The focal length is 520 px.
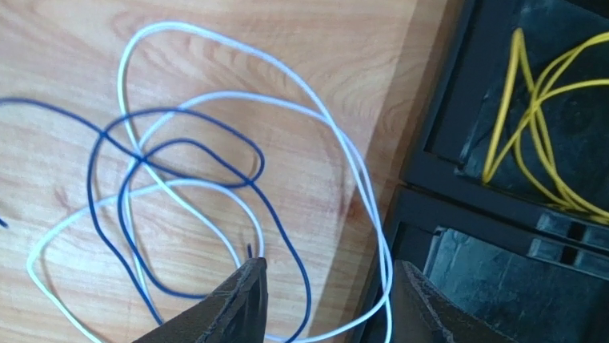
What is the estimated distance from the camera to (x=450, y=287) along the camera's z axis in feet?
0.887

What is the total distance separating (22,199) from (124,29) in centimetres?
8.6

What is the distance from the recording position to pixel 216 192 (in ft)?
0.806

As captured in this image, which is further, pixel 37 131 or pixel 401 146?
pixel 401 146

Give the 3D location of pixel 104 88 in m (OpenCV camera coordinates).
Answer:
(-0.086, -0.035, 0.231)

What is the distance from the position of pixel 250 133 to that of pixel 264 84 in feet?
0.076

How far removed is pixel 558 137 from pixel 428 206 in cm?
9.9

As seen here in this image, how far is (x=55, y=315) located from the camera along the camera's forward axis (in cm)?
24.0

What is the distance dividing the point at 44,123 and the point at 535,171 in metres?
0.237

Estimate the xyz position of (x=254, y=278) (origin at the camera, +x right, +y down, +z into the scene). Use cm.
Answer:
(-1.2, 2.6, 12.3)

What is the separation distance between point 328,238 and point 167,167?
84 mm

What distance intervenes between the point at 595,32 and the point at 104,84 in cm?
24.0

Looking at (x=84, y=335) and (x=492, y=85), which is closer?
(x=492, y=85)

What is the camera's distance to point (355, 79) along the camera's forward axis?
25.0 cm

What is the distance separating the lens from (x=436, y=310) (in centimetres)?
10.1

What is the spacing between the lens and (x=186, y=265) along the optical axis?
0.813 ft

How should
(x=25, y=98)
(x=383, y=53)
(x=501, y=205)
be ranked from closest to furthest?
(x=501, y=205), (x=25, y=98), (x=383, y=53)

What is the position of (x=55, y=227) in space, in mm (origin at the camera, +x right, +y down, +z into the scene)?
(-110, 25, 234)

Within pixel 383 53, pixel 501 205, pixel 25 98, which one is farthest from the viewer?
pixel 383 53

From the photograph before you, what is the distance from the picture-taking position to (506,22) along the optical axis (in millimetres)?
214

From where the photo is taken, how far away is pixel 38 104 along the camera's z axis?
21.5cm

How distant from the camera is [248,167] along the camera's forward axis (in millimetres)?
247

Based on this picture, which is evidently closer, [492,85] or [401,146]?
[492,85]
